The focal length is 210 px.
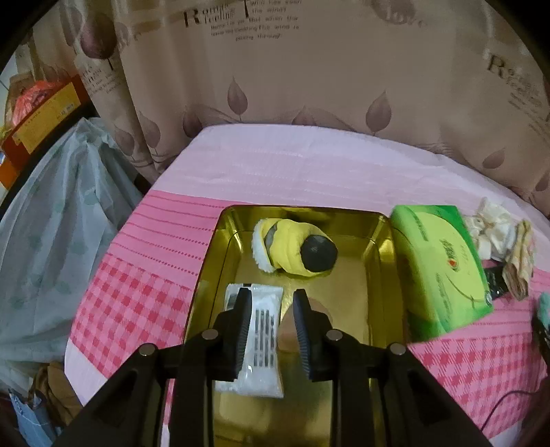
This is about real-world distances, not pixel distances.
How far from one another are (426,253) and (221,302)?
0.20m

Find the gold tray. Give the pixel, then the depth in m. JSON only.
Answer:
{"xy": [209, 264], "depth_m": 0.190}

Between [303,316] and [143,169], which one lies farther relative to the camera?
[143,169]

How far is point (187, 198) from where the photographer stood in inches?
12.07

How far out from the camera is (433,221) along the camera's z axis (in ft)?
0.54

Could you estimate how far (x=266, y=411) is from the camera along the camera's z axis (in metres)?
0.14

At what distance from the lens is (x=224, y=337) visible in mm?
77

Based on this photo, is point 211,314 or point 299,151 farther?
point 299,151

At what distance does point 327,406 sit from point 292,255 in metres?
0.15

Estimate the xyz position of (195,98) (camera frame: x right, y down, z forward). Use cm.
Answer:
(-17.6, -32.2, 39.1)

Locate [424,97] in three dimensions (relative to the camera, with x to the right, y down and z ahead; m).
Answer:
(0.274, -0.250, 0.240)

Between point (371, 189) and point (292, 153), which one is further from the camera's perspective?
point (292, 153)

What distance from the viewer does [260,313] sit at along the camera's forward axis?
183mm

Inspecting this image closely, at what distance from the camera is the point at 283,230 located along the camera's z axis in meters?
0.21

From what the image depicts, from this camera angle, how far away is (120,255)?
25.6cm

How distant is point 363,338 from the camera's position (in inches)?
6.83

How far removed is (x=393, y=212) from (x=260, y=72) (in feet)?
1.10

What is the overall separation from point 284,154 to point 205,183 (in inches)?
5.56
